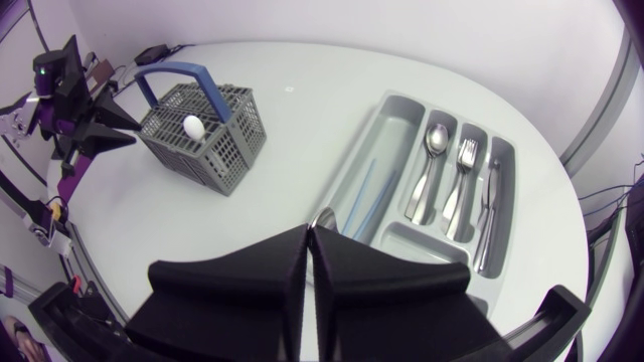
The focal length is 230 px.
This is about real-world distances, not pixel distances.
distance from pixel (460, 104) to pixel (208, 74)? 523 millimeters
distance camera the organizer seen at (381, 121) 406 millimeters
Tell me how far into the scene pixel (208, 74) sits, measured from the camera. 250 millimeters
